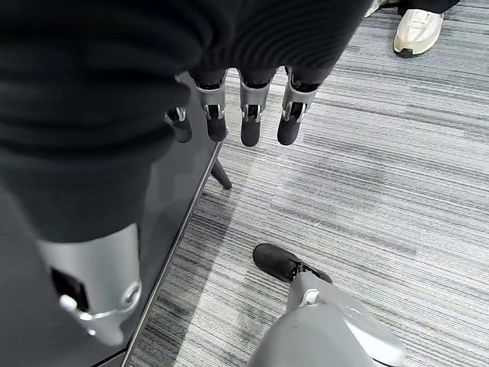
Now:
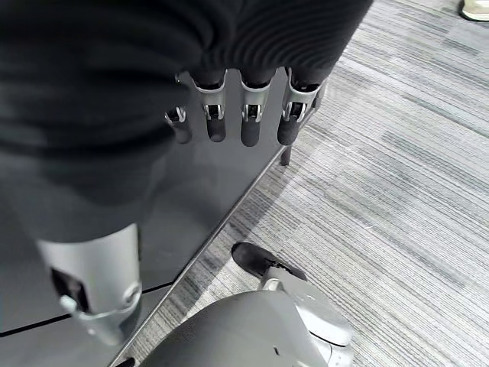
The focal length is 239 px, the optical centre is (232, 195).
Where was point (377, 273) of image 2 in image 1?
[339, 264]
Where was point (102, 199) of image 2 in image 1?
on the gripper
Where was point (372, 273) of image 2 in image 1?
[334, 266]
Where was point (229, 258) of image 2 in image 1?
[199, 297]
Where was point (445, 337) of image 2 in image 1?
[418, 306]
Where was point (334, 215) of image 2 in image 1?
[284, 222]
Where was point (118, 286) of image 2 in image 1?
on the gripper
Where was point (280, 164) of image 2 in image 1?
[224, 188]
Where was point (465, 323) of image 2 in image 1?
[431, 286]
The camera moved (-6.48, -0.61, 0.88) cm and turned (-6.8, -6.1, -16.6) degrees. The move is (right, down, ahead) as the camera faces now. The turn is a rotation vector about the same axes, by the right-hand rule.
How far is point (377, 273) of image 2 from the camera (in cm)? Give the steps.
Match in image 1: (339, 264)
Lens distortion: small
Without the rotation = (339, 264) rotated by (6.8, 6.1, 16.6) degrees = (345, 269)
Shift in x = 345 − 377 = -32 px
Pixels from centre = 345 − 232 = 113 px
Depth = (focal length × move right − pixels from centre × move ahead) ÷ shift = (239 × (-6.48) − 113 × 0.88) ÷ (-32) = (-1548.72 − 99.44) ÷ (-32) = -1648.16 ÷ (-32) = 51.5 cm
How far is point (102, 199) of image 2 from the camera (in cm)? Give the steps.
Match in image 1: it moves with the camera, so can't triangulate
Depth by eye ≈ 6.2 cm
